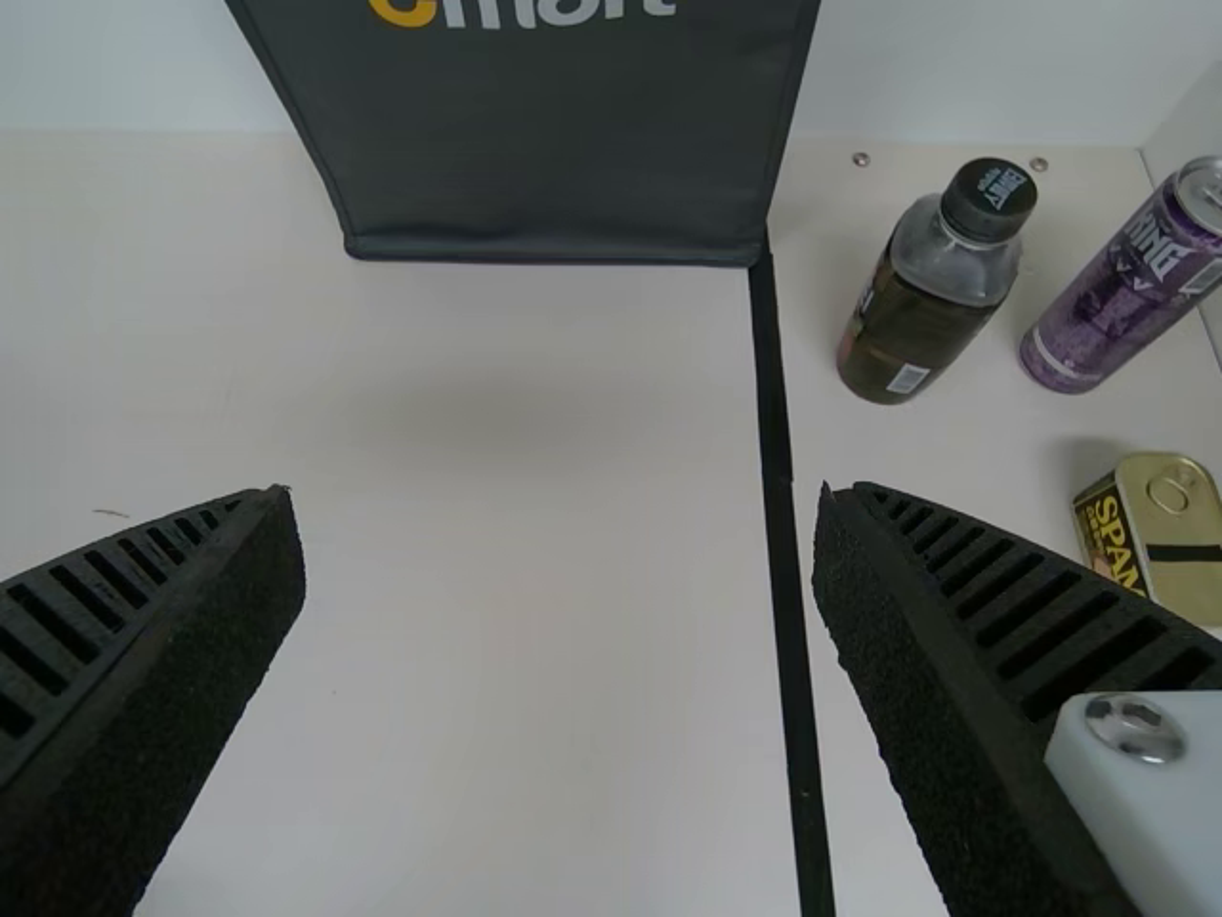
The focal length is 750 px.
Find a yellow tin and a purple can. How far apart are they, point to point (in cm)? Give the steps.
Yellow tin: at (1163, 535), depth ≈ 41.2 cm
Purple can: at (1127, 276), depth ≈ 41.2 cm
Gap across the image ≈ 14.6 cm
Depth gap = 41.2 − 41.2 = 0.0 cm
Total distance = √(gap across the image² + depth gap²) = √(14.6² + 0.0²) = 14.6 cm
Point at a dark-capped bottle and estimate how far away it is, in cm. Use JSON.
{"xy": [928, 297], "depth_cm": 39.5}
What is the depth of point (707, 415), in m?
0.491
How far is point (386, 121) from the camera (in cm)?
43.6
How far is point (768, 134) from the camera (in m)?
0.445
